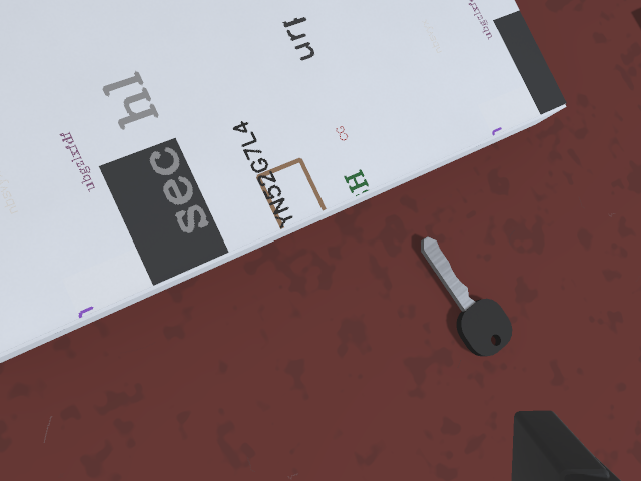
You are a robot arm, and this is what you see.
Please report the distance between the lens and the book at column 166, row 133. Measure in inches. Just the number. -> 8.5
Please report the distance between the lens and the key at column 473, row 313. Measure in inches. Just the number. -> 10.1
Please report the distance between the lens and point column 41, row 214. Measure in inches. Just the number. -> 7.8
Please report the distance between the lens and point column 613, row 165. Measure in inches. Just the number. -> 11.5
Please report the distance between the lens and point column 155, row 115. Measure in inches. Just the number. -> 8.5
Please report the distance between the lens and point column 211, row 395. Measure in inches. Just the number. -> 8.8
